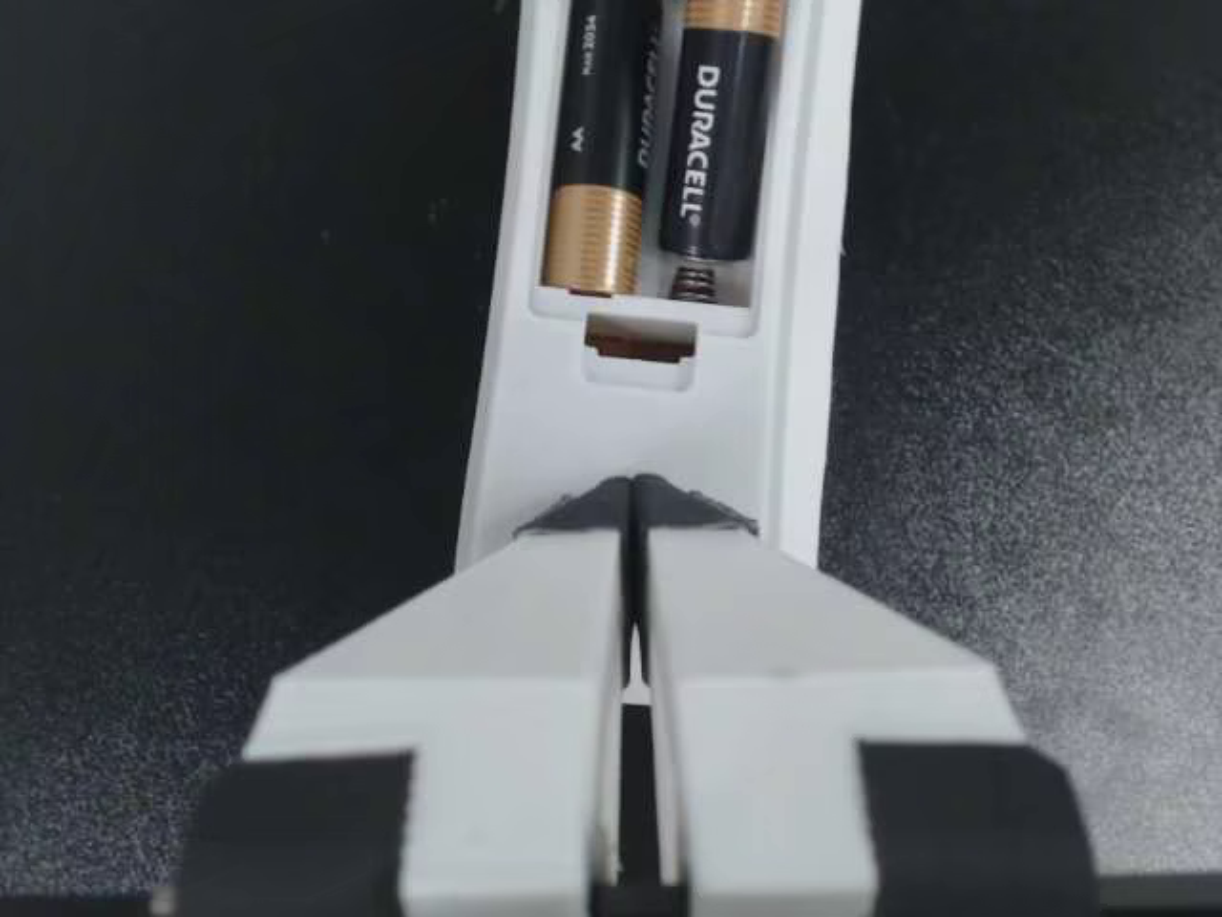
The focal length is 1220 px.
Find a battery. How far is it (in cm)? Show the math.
Pixel: (608, 96)
Endpoints: (556, 139), (652, 149)
Apparent size = √((652 − 556)² + (149 − 139)²) = 97 px
Actual size ≈ 1.5 cm
Depth = focal length × actual size ÷ apparent size = 1220 × 1.5 ÷ 97 = 18.9 cm
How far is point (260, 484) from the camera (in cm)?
19.4
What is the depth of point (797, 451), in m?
0.175
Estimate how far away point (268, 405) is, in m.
0.195
